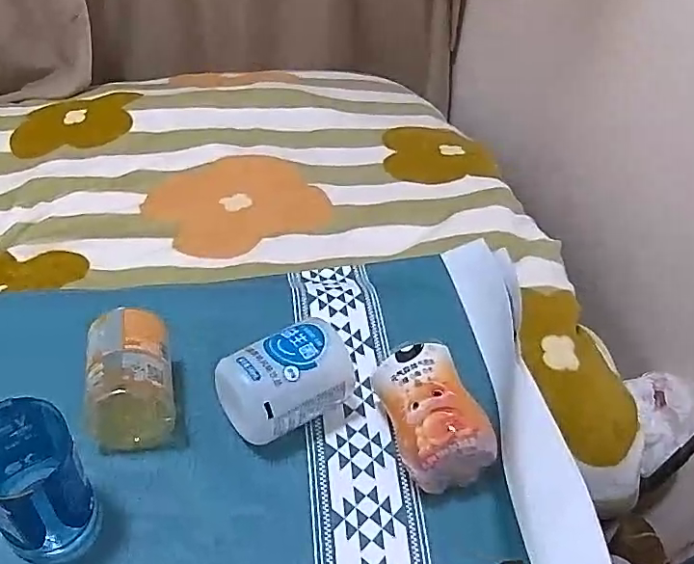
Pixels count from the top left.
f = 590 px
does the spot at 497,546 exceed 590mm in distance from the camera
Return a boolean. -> False
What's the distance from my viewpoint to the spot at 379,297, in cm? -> It's roughly 50.3cm from the lens.
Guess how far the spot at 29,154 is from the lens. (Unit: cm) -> About 101.7cm.
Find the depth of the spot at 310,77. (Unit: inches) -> Approximately 53.9in.
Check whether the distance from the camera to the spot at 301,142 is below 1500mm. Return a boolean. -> True
